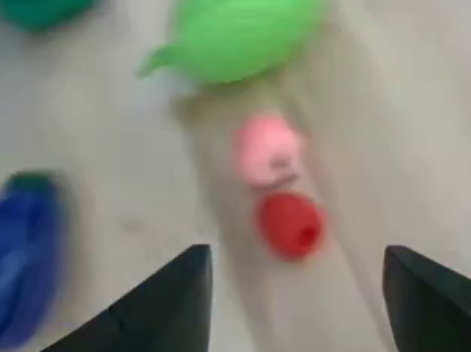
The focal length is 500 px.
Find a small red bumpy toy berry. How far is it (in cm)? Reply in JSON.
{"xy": [287, 213], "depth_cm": 17.6}
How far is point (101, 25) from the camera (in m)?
0.249
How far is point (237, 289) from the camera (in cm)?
18.7
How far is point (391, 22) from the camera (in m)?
0.222
